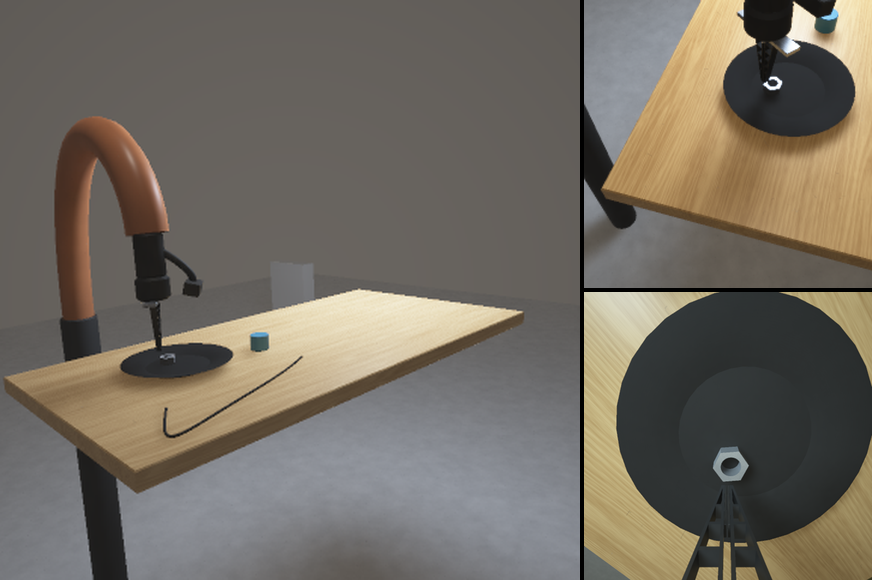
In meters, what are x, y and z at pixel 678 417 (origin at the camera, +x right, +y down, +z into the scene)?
(-0.042, -0.015, 0.124)

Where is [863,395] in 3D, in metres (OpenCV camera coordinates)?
(0.105, -0.032, 0.114)

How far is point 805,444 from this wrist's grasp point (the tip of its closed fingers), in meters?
0.081

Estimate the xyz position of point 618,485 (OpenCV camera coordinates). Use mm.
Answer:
(-105, 48, 142)

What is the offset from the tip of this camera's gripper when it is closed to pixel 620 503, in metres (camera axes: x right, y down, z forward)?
(-0.106, 0.025, 0.033)

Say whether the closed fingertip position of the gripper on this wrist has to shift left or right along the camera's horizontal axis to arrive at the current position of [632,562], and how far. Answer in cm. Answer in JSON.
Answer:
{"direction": "left", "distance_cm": 10.6}

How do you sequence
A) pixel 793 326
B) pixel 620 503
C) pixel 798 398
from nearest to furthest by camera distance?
pixel 793 326 < pixel 798 398 < pixel 620 503

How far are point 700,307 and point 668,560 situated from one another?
23.9 cm

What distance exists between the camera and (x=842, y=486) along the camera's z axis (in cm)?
13.3

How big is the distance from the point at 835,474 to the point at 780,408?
77 millimetres

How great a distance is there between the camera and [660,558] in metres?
0.165

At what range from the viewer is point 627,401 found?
0.360 feet

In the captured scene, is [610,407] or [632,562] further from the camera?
[632,562]

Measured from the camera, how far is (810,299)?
0.363 feet

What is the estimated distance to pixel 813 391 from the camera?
12.0 cm

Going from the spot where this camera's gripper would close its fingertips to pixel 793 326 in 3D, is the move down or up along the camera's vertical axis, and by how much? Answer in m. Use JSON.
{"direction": "up", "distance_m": 0.118}

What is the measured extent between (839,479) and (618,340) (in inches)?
8.47

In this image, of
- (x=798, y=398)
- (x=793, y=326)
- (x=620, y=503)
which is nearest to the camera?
(x=793, y=326)

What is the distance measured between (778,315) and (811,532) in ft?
0.679

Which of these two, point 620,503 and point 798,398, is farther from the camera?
point 620,503

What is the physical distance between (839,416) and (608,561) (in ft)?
0.902

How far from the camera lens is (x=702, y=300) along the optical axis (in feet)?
0.314

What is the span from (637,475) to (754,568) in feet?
0.557

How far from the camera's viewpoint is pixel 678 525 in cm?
13.7

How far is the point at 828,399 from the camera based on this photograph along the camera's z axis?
119 mm

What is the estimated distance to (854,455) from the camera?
0.127 meters
